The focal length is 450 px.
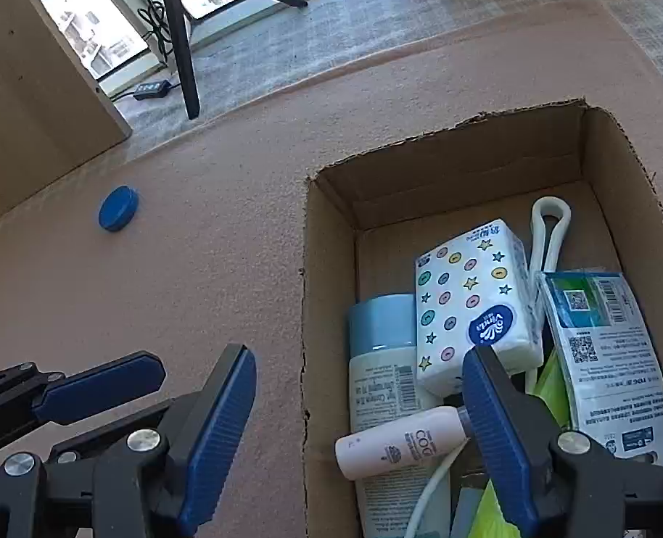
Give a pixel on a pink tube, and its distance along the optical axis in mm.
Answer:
[402, 450], 174 mm

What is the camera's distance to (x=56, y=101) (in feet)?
1.48

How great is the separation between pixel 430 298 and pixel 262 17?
46.5cm

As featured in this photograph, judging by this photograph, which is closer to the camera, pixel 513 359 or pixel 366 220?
pixel 513 359

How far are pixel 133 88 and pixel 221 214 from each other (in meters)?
0.35

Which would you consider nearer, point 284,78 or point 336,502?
point 336,502

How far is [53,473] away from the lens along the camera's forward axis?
2.74 inches

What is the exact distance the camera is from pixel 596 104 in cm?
26.2

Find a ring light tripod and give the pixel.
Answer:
(173, 25)

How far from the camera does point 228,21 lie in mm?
513

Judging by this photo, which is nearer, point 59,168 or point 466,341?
point 466,341

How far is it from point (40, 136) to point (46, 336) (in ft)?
0.90

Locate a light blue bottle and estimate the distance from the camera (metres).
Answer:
(392,388), 0.205 metres

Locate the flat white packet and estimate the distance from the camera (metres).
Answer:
[608,365], 0.169 metres

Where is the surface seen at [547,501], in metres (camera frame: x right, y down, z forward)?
(0.037, 0.042, 0.065)

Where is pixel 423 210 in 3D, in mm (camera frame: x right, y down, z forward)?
(57, -36, 271)

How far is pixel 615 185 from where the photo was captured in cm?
19.8

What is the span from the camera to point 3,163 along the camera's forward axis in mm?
523

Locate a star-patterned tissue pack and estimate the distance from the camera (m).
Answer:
[474, 301], 0.189 m

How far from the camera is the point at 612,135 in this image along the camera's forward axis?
0.19 m

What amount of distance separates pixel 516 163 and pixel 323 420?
17.5cm

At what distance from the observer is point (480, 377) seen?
102 millimetres

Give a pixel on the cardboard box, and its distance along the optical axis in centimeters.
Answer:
(449, 164), 23.9 centimeters
